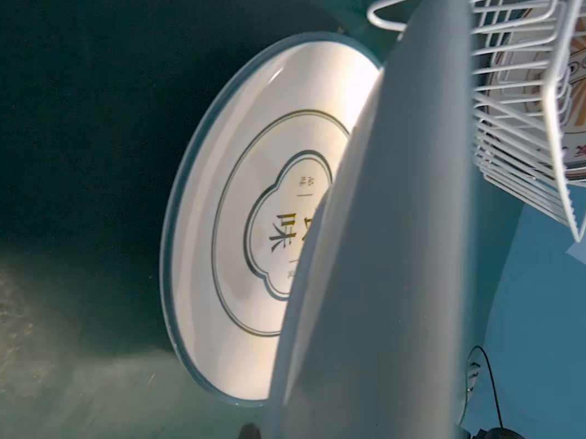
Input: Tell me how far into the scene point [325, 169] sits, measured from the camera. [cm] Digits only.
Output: 23.5
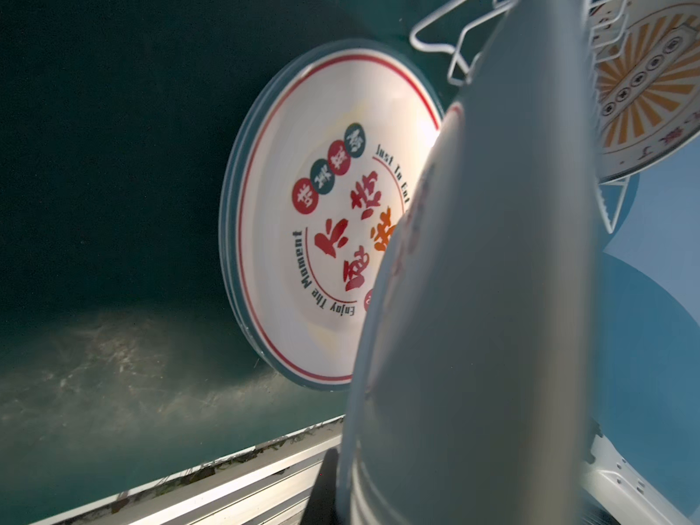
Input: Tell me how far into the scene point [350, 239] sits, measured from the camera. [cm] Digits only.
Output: 19.6
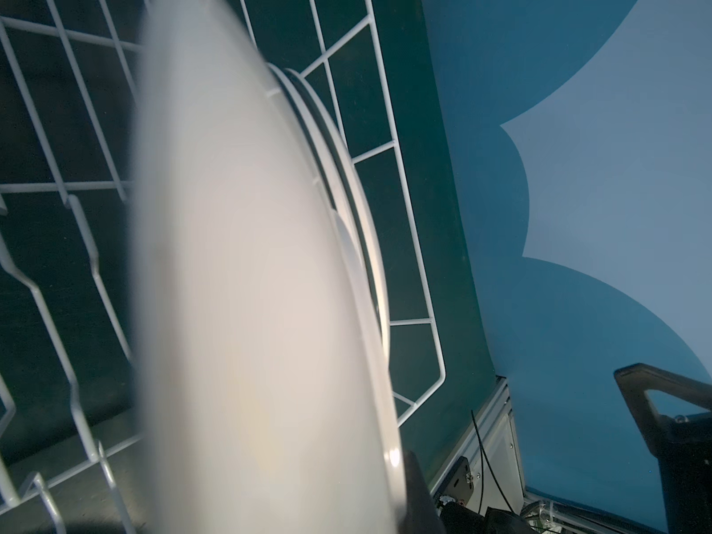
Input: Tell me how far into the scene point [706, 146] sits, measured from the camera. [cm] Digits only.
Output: 35.6
